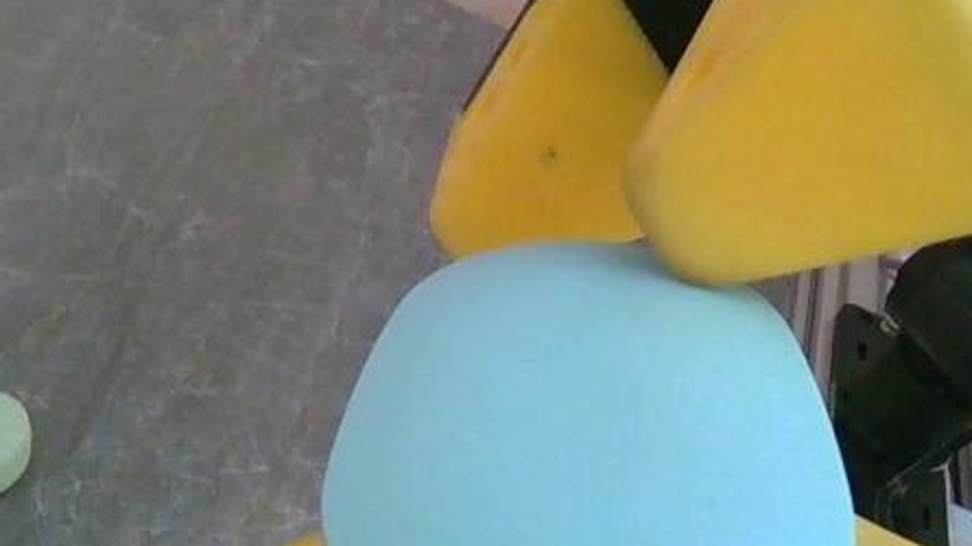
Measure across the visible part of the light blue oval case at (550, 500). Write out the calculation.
Actual size ≈ 3.7 cm
Endpoints: (322, 500), (848, 500)
Size in pixels = 848 − 322 = 526 px
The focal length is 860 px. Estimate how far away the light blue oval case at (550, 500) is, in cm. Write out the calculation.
Distance from the camera = focal length × actual size ÷ size in pixels = 860 × 3.7 ÷ 526 = 6.0 cm
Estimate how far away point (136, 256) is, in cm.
43.5
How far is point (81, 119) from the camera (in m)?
0.49
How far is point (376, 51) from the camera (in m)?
0.65
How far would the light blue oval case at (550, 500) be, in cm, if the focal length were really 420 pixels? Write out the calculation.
Distance from the camera = focal length × actual size ÷ size in pixels = 420 × 3.7 ÷ 526 = 3.0 cm
